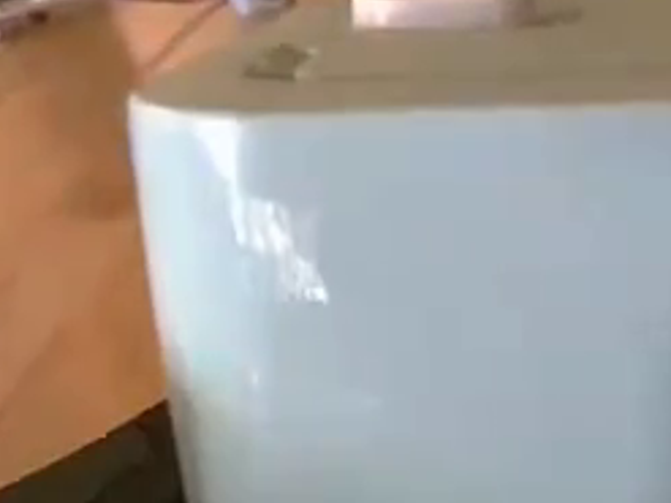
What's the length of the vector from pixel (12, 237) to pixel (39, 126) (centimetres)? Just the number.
7.6

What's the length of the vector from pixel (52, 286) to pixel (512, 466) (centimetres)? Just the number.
20.2

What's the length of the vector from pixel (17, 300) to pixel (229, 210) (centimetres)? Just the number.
20.0

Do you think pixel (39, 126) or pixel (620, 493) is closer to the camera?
pixel (620, 493)

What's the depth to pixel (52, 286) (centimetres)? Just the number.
23.3

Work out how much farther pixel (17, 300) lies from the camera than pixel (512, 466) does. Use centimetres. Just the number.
18.7

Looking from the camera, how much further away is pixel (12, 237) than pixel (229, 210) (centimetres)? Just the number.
21.6

